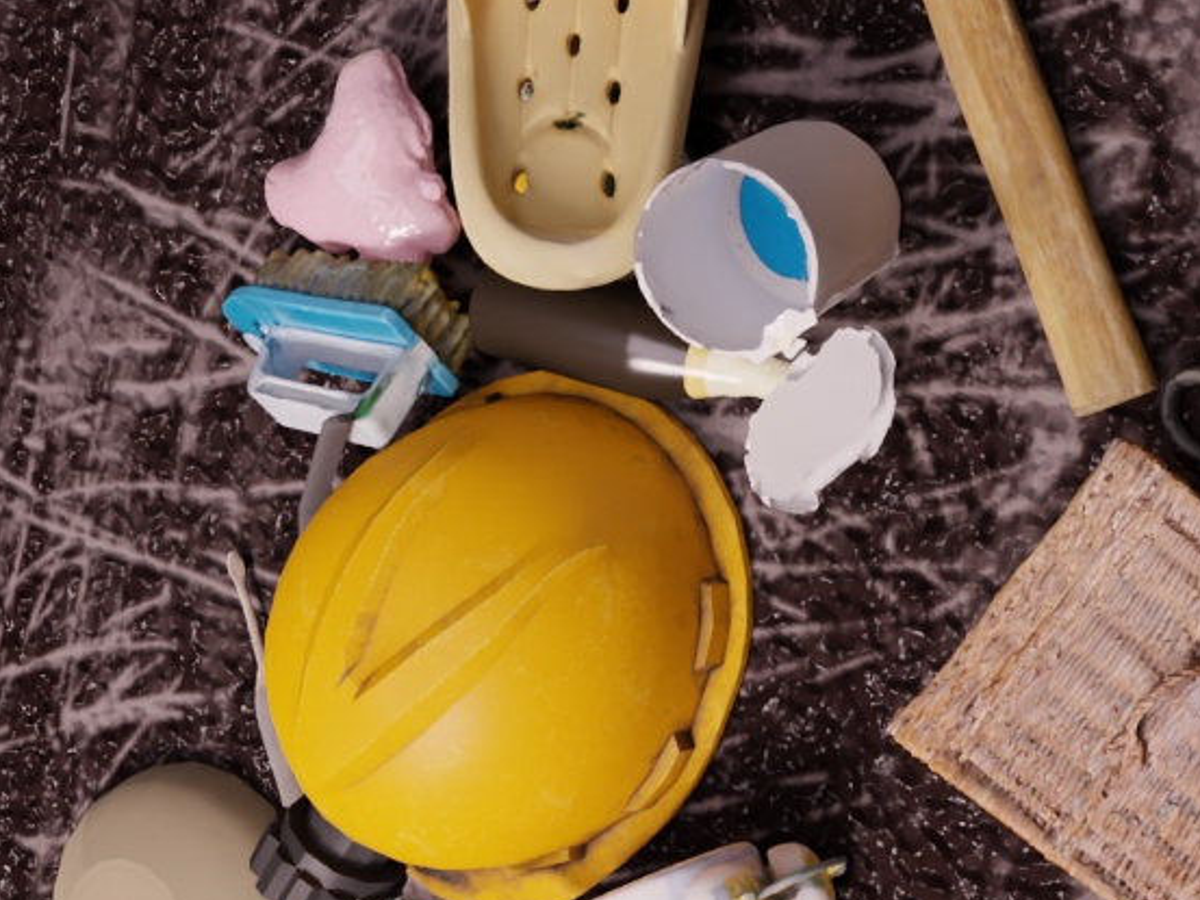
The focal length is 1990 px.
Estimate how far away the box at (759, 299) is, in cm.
74.4
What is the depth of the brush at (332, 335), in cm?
87.6
